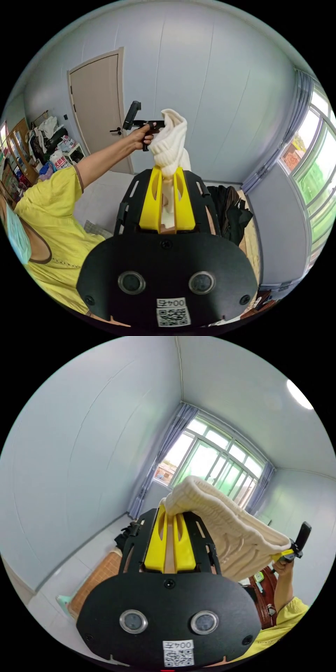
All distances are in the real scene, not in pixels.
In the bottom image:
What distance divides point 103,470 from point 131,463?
0.642 meters

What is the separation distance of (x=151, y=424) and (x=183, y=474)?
1332mm

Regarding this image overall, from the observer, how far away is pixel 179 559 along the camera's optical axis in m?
0.066

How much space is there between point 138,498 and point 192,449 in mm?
1812

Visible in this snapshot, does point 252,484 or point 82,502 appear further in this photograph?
point 252,484

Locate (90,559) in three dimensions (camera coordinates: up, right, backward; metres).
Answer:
(-0.787, -1.182, -1.070)

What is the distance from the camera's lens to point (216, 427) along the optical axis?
6.104 feet

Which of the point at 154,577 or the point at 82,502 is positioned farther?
the point at 82,502

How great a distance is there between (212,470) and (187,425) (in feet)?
4.191

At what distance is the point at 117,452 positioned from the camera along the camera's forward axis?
1099mm

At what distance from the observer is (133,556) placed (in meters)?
0.065

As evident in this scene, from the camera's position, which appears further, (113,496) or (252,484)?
(252,484)

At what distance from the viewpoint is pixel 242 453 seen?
1.984 meters

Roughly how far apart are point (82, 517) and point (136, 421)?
4.926ft

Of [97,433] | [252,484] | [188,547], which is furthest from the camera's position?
[252,484]

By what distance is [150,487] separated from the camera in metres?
2.330

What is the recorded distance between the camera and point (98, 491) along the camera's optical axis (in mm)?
1143

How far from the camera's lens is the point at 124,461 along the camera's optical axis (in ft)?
4.514

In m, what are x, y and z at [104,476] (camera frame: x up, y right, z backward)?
(0.417, -0.865, -1.108)

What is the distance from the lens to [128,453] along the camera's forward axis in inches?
52.74

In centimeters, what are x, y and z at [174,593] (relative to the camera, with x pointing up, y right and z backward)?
(-4.7, 0.3, -4.1)

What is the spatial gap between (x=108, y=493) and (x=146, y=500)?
109.2 centimetres

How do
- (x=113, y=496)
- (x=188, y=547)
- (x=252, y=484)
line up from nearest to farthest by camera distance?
(x=188, y=547) < (x=113, y=496) < (x=252, y=484)
